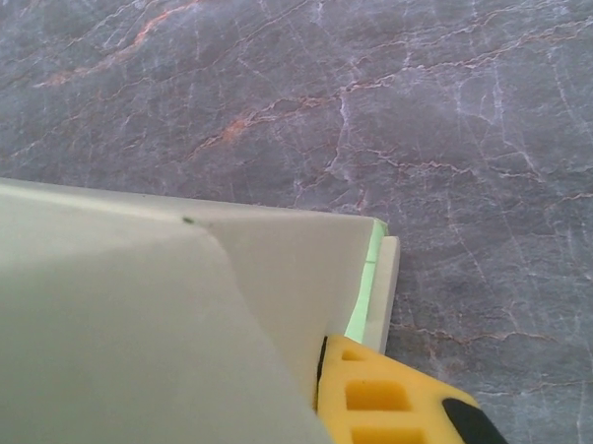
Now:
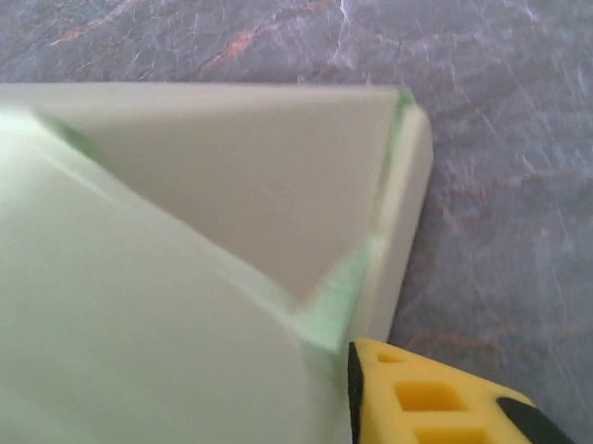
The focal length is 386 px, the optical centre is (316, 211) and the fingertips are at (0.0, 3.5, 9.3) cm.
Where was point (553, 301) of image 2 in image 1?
out of view
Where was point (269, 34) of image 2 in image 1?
[266, 125]
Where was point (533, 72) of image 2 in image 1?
[526, 223]
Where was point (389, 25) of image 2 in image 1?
[389, 141]
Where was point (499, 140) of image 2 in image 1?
[488, 290]
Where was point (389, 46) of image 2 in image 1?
[388, 166]
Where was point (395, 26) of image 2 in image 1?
[395, 143]
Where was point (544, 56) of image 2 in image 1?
[537, 208]
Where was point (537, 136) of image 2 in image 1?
[524, 293]
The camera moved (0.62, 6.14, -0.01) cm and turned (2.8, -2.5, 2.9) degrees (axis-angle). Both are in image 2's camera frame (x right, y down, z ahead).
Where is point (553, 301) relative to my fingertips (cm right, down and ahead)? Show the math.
Match in image 1: out of view, so can't triangulate
Depth: about 12.4 cm
Right of the camera = (x - centre x) * depth / focal length = (553 - 316) * 12.4 / 386 = 7.6 cm
Down from the camera = (y - centre y) * depth / focal length = (301 - 211) * 12.4 / 386 = 2.9 cm
Offset = (right, down, depth) - fingertips = (7.6, 2.9, 12.4) - (0.0, 3.5, 9.3) = (7.6, -0.6, 3.1) cm
Between the fingers? no
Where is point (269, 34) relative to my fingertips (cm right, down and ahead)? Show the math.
Match in image 1: (266, 125)
Lens distortion: small
With the camera's turn undone = (266, 125) rotated by (-2.8, 2.5, -2.9) degrees = (280, 147)
Parallax in y = 147 - 34 = 113 px
Pixels from centre = 147 - 211 = -64 px
Depth = (focal length * move down - pixels from centre * move ahead) / parallax = (386 * 6.14 - (-64) * (-0.01)) / 113 = (2370.04 - 0.64) / 113 = 2369.4 / 113 = 21.0 cm
Right of the camera = (x - centre x) * depth / focal length = (269 - 316) * 21.0 / 386 = -2.6 cm
Down from the camera = (y - centre y) * depth / focal length = (34 - 211) * 21.0 / 386 = -9.6 cm
Offset = (right, down, depth) - fingertips = (-2.6, -9.6, 21.0) - (0.0, 3.5, 9.3) = (-2.6, -13.1, 11.7) cm
Between the fingers? no
